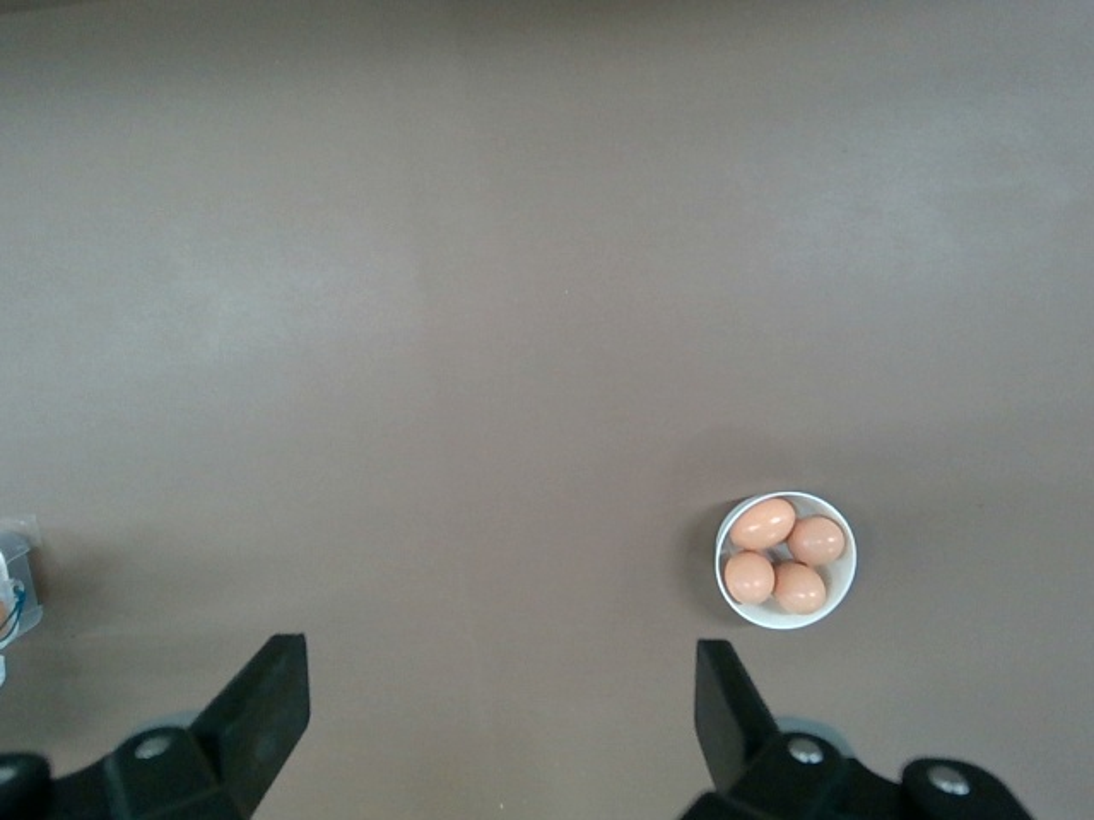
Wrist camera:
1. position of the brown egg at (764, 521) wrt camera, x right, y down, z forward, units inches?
7.0, 3.6, 21.5
